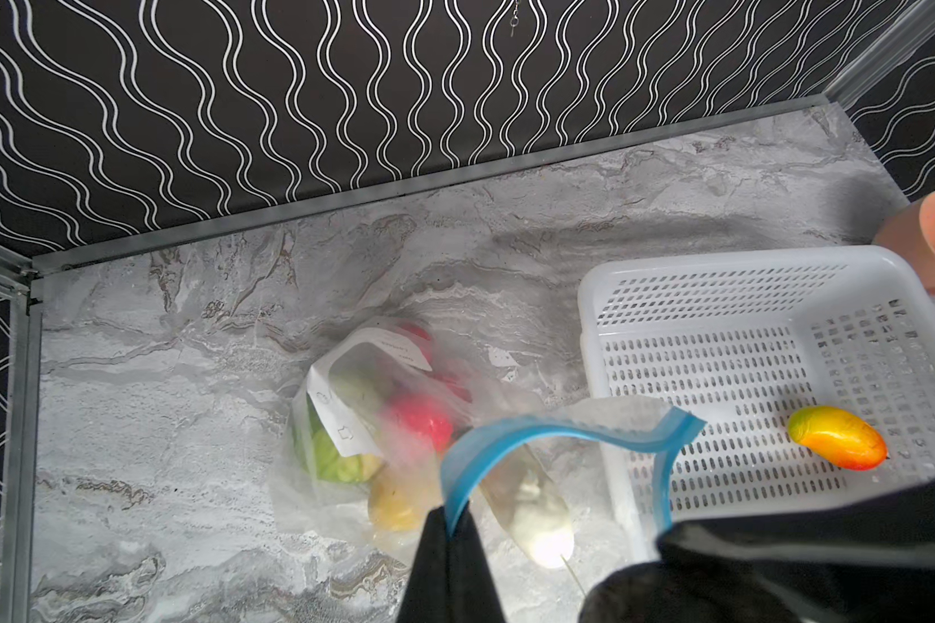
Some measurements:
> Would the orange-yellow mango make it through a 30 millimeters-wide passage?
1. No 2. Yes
1. No
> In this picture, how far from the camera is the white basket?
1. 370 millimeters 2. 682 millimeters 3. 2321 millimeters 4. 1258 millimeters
1. 370 millimeters
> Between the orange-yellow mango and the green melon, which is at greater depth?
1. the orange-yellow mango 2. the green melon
1. the orange-yellow mango
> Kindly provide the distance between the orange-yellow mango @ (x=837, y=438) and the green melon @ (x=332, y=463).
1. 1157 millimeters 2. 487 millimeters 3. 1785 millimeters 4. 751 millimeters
2. 487 millimeters
